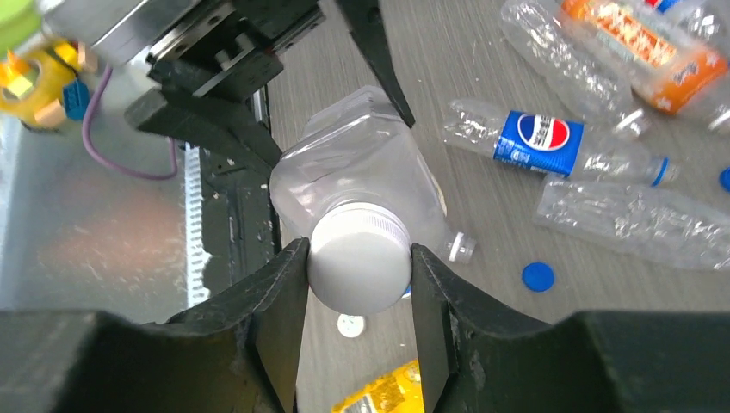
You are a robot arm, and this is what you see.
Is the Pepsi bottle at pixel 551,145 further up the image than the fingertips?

yes

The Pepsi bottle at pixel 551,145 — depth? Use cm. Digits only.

37.4

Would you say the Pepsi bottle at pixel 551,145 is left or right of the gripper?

right

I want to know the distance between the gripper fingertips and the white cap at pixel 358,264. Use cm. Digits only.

1.6

